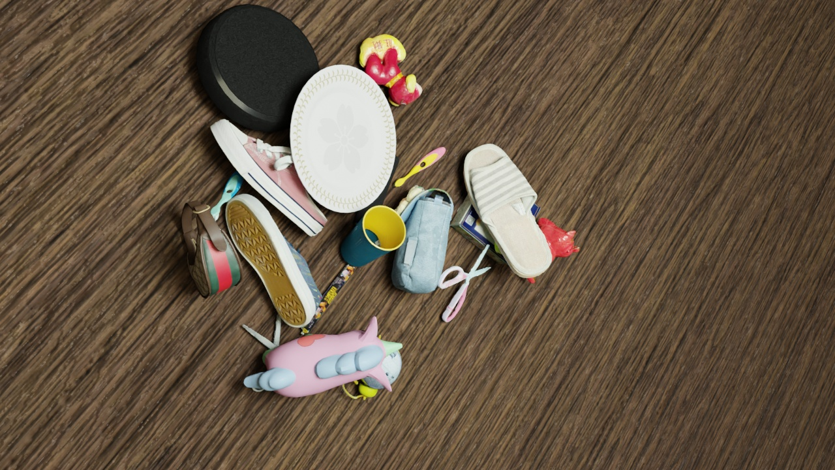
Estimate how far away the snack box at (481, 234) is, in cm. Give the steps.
Opposite edges: (537, 204), (497, 261)
True size parallel to the image plane ≈ 13.9 cm
Apparent size = √((537 - 497)² + (261 - 204)²) = 70 px
Focal length ≈ 600 px
Depth = focal length × true size / apparent size = 600 × 13.9 / 70 = 119.1 cm
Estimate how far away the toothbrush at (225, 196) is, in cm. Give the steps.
Opposite edges: (239, 175), (213, 218)
True size parallel to the image plane ≈ 7.9 cm
Apparent size = √((239 - 213)² + (218 - 175)²) = 50 px
Depth = focal length × true size / apparent size = 600 × 7.9 / 50 = 94.8 cm
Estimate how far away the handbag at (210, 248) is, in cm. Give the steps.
Opposite edges: (186, 203), (225, 290)
True size parallel to the image plane ≈ 14.0 cm
Apparent size = √((225 - 186)² + (290 - 203)²) = 95 px
Depth = focal length × true size / apparent size = 600 × 14.0 / 95 = 88.4 cm
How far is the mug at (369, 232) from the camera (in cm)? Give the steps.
Opposite edges: (395, 211), (350, 265)
True size parallel to the image plane ≈ 12.0 cm
Apparent size = √((395 - 350)² + (265 - 211)²) = 70 px
Depth = focal length × true size / apparent size = 600 × 12.0 / 70 = 102.9 cm
